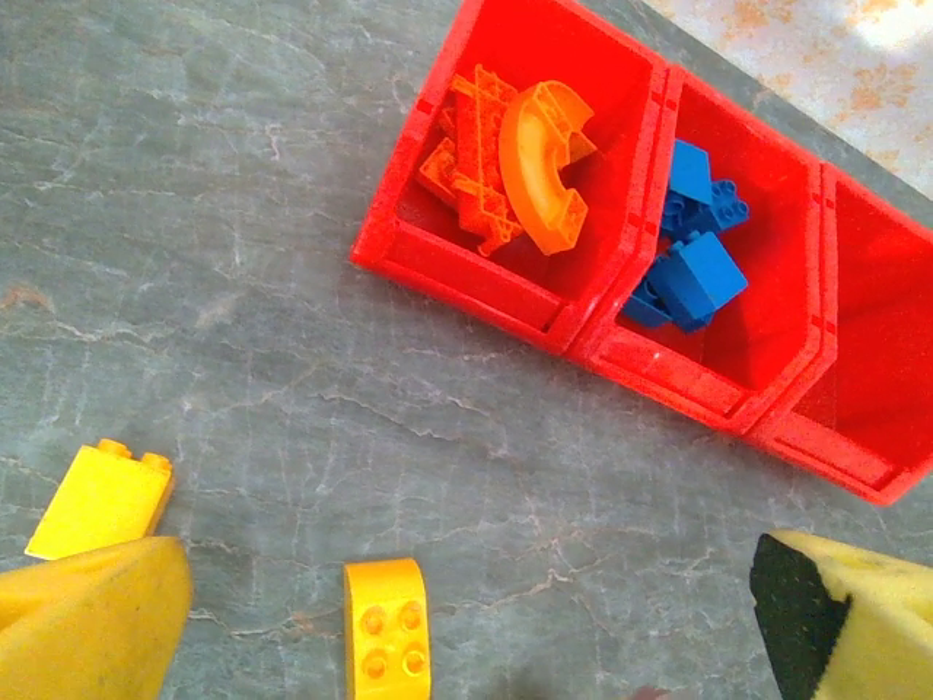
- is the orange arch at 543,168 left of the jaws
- No
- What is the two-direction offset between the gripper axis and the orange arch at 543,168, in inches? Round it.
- Move the gripper 2 in to the right and 1 in up.
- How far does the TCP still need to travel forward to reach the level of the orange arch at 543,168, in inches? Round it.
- About 10 in, forward only.
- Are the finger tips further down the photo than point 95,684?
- No.
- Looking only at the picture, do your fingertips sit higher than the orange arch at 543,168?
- No.
